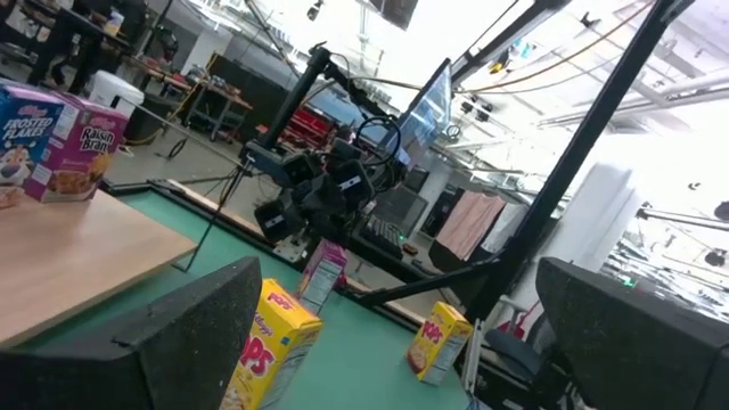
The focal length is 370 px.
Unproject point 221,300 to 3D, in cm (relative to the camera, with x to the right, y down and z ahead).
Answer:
(-3.3, 2.1, 8.3)

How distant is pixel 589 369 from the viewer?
3.34 inches

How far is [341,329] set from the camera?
61.9 centimetres

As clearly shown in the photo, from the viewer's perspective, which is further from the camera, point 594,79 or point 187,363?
point 594,79

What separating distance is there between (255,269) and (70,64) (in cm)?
420.1

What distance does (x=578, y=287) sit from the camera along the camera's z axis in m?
0.09

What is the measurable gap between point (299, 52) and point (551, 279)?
4737mm

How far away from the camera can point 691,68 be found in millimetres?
2971

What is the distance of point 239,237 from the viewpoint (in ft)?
2.51

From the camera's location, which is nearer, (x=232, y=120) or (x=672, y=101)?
(x=672, y=101)

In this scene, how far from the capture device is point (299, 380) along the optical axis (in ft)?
1.44

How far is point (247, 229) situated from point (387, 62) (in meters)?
4.12

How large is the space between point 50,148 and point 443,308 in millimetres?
565

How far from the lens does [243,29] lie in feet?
14.05

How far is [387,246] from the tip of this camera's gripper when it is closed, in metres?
1.11

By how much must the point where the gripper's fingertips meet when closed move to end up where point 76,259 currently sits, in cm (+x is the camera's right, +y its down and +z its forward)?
(-29.8, 3.1, 25.1)

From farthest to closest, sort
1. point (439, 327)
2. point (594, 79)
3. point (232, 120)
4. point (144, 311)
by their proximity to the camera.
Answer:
point (232, 120) → point (594, 79) → point (439, 327) → point (144, 311)

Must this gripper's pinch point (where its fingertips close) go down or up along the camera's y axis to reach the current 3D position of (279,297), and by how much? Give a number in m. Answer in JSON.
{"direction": "down", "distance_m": 0.060}

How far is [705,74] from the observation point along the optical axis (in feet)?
9.72

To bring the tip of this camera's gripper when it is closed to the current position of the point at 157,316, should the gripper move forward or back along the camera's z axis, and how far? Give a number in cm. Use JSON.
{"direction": "back", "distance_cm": 4.1}

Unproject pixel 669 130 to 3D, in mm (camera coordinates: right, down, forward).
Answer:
(2948, -765, 3566)

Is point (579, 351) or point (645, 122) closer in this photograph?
point (579, 351)

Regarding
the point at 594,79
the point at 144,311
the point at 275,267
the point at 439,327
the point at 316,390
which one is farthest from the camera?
the point at 594,79

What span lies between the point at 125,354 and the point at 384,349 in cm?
62.2

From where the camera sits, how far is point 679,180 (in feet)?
11.60

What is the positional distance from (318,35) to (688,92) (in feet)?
12.12

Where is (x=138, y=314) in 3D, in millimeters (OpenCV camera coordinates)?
(-43, 20, 69)
